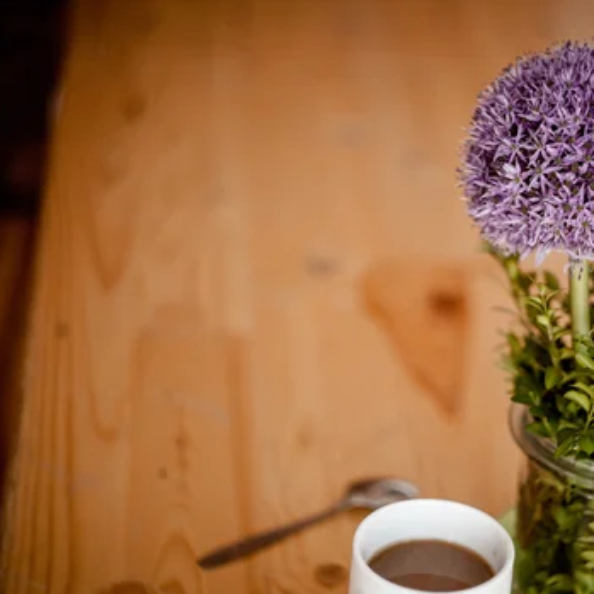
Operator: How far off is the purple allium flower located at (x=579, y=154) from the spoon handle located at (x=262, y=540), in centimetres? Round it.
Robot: 30 cm
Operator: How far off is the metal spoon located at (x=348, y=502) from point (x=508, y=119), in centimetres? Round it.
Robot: 28 cm
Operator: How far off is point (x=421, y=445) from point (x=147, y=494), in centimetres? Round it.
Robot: 17 cm
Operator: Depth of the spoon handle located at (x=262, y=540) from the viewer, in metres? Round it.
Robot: 0.84 m
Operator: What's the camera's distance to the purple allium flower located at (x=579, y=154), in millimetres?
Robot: 667 mm
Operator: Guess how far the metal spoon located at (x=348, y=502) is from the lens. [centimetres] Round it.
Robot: 87 cm
